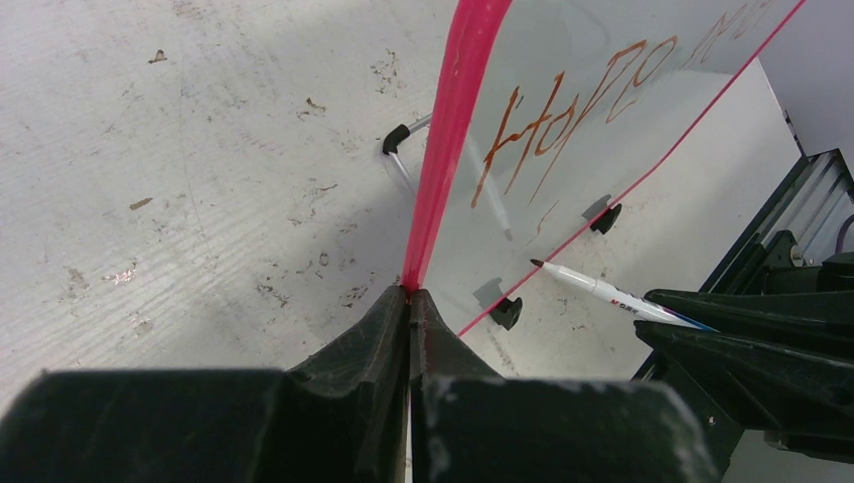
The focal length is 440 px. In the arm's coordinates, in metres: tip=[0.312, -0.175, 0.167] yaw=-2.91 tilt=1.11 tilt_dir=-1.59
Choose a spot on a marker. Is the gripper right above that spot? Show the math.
Marker: at (620, 299)
Where the gripper would land: (311, 305)
Error right in the image ≈ 0.133 m
Error up in the image ≈ 0.003 m
Image right, in the arm's axes = (cos(yaw), sin(yaw)) = (cos(-2.91), sin(-2.91)) = (-0.973, -0.230)
Image up, in the arm's axes = (-sin(yaw), cos(yaw)) = (0.230, -0.973)
Move = error right * image right + error up * image up = 0.133 * (-0.973, -0.230) + 0.003 * (0.230, -0.973) = (-0.129, -0.034) m
Target = tip + move = (0.312, -0.175) + (-0.129, -0.034) = (0.183, -0.209) m
Length of the move = sqrt((-0.129)^2 + (-0.034)^2) = 0.133 m
Lined up (within 0.02 m)? 0.133 >= 0.02, so no
